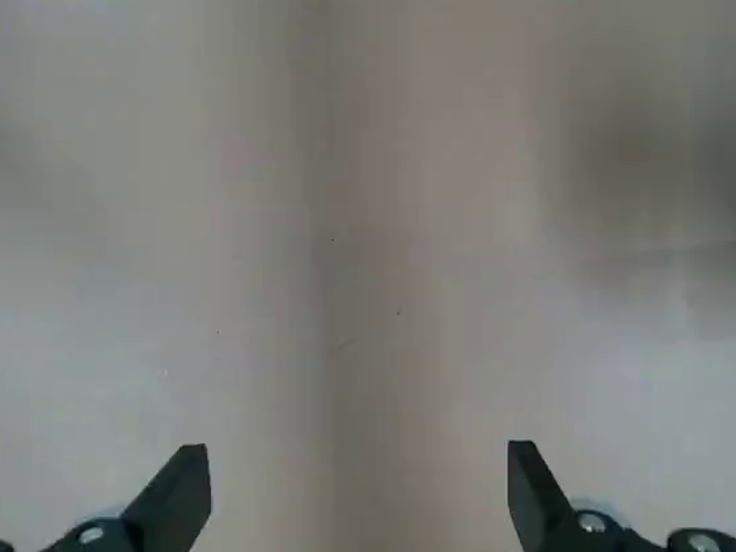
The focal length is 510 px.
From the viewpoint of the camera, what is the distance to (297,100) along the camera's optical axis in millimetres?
517

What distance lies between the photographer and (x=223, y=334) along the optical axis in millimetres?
543

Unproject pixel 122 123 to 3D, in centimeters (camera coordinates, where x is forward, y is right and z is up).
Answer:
(52.9, -25.3, 15.8)

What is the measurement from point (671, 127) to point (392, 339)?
1.176 ft

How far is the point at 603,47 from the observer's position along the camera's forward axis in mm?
493

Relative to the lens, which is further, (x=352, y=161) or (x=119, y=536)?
(x=352, y=161)

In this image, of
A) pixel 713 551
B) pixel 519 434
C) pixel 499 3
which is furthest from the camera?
pixel 519 434

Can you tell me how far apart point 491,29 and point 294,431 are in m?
0.464

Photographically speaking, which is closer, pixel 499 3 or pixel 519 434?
pixel 499 3

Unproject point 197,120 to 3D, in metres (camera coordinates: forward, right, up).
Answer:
(0.525, -0.175, 0.160)

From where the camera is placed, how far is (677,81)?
49.2cm

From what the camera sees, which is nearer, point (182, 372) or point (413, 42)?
point (413, 42)

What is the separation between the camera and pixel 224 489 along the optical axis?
0.558 meters

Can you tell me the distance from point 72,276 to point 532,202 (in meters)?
0.488

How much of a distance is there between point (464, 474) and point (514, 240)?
0.838 feet

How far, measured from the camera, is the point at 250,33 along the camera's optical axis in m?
0.514

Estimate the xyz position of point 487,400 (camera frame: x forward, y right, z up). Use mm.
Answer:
(532, 127, -132)

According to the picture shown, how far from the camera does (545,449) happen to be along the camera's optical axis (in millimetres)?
533

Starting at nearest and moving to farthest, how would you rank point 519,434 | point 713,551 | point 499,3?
point 713,551 → point 499,3 → point 519,434

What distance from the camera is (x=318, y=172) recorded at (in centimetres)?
52.2

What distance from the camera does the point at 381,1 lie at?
0.503 m

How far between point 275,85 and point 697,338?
509 mm

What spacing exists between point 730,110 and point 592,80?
143mm
